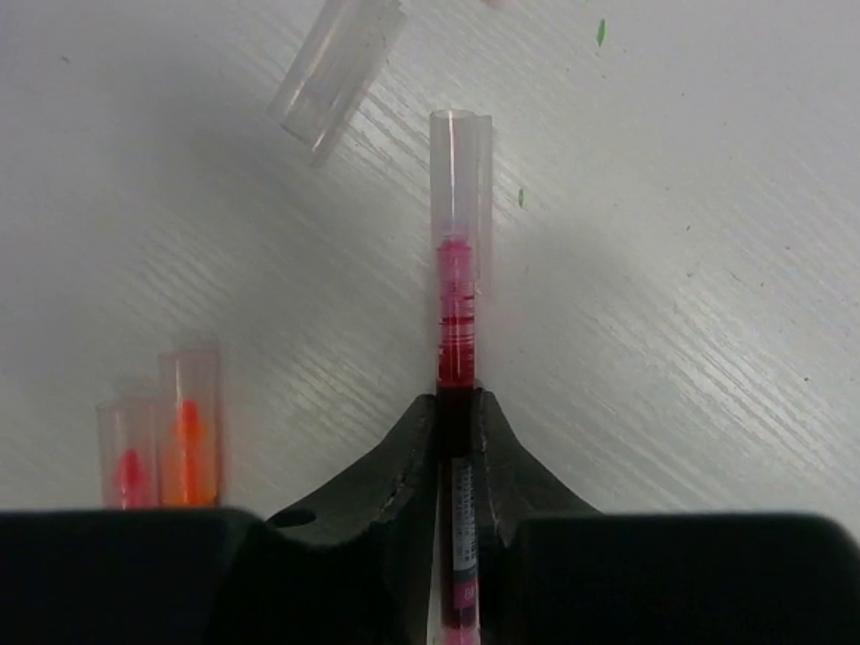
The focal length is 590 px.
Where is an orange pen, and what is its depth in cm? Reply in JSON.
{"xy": [189, 372], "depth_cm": 14.8}
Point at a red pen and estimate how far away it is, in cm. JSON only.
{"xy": [460, 135], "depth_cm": 14.1}
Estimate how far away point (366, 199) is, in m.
0.143
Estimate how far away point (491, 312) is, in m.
0.146
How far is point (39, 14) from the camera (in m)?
0.139
